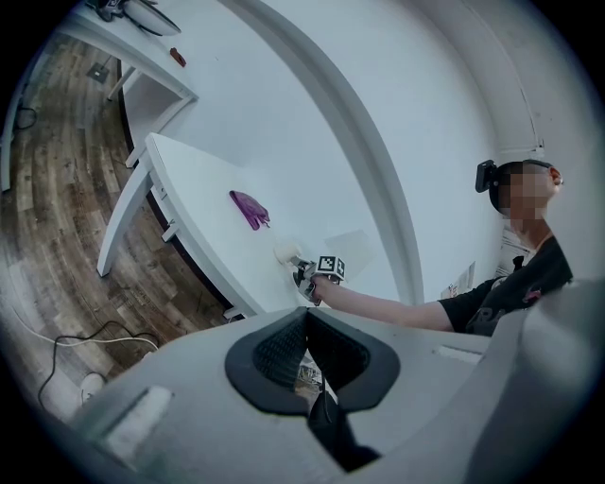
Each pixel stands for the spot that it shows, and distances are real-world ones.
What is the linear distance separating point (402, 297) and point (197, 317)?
1.59 m

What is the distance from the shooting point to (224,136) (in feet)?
2.15

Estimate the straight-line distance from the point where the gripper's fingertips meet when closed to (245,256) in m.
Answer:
0.28

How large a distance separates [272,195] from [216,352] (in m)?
0.80

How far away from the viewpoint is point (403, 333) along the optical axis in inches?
2.40

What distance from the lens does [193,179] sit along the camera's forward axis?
27.4 centimetres

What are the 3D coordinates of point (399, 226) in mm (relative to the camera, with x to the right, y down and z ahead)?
(643, -75, 858)

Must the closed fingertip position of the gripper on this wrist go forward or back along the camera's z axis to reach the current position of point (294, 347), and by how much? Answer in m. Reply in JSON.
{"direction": "back", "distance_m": 0.026}

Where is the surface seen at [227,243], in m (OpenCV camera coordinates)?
(-0.173, 0.013, 0.301)

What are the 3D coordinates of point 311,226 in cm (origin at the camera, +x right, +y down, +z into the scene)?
(4.6, -6.6, 84.4)

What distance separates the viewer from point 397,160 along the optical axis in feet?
2.01

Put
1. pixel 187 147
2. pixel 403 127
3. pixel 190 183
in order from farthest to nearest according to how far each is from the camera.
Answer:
pixel 403 127
pixel 187 147
pixel 190 183

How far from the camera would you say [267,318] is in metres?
0.09

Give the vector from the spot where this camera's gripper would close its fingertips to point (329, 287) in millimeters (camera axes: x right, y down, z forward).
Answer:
(71, 101, 312)

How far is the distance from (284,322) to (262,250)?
1.308 feet

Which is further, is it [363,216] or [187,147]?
[363,216]

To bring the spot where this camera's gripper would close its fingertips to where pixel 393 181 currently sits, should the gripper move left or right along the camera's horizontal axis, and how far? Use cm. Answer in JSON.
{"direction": "right", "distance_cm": 49.3}

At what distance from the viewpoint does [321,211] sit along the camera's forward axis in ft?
2.71

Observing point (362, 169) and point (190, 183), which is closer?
point (190, 183)

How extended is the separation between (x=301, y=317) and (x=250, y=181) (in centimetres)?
80.5

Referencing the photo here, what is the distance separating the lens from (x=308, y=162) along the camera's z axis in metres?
0.74

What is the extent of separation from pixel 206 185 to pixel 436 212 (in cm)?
115.9

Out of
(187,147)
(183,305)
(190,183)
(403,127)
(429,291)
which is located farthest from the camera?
(429,291)

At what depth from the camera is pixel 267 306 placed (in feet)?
1.02

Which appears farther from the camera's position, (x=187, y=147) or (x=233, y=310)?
(x=233, y=310)

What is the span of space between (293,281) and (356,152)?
0.79 m

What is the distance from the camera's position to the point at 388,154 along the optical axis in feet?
1.98
